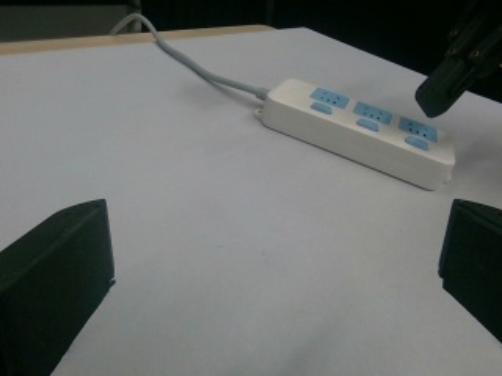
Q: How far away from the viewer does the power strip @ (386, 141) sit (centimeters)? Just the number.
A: 27.6
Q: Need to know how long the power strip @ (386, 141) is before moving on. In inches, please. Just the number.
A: 6.4
